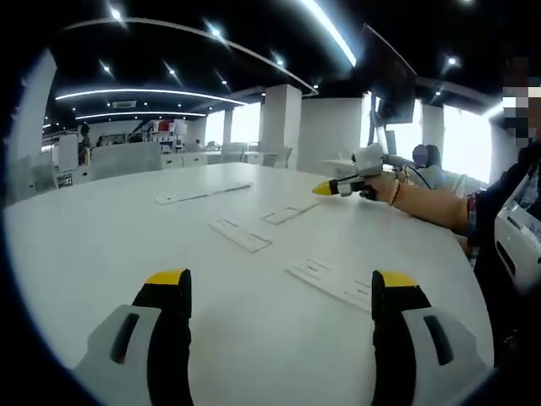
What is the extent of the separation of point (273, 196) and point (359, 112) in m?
4.424

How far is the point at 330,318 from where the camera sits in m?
0.122

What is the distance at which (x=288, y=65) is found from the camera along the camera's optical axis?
3.009m

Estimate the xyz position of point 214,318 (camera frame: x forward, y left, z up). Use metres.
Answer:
(0.117, 0.051, -0.093)

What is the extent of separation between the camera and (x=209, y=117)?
5902 millimetres

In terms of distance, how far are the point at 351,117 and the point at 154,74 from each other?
16.751 feet

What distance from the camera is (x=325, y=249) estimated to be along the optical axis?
0.783 ft

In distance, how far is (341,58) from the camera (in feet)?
7.983

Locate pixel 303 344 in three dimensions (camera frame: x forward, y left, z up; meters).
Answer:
(0.098, -0.019, -0.101)

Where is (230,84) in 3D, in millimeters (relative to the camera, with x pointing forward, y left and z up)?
(3915, 1259, 3215)

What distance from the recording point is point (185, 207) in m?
0.403

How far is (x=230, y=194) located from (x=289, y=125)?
3.902 meters

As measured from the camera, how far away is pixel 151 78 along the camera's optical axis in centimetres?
282.8

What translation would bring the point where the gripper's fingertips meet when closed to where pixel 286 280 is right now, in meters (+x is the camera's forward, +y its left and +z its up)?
(0.050, -0.013, -0.029)

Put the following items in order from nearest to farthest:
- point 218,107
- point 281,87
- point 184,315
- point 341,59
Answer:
1. point 184,315
2. point 341,59
3. point 281,87
4. point 218,107

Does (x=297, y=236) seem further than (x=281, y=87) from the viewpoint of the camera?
No

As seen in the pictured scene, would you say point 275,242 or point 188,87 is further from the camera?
point 188,87

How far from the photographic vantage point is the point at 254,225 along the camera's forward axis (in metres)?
0.318

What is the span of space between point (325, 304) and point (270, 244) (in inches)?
5.00

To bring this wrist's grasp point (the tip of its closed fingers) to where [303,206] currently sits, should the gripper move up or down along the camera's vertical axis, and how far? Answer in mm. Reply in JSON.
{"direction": "up", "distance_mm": 43}

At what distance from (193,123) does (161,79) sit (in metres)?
2.978

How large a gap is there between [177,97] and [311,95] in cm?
418.5

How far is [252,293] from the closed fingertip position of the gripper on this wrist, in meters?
0.049

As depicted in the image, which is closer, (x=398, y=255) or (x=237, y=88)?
(x=398, y=255)

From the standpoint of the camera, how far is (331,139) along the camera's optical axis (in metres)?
4.260

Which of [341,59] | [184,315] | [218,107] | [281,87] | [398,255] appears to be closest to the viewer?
[184,315]

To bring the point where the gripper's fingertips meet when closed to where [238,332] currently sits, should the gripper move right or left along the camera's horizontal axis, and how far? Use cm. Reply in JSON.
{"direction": "left", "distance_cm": 2.6}
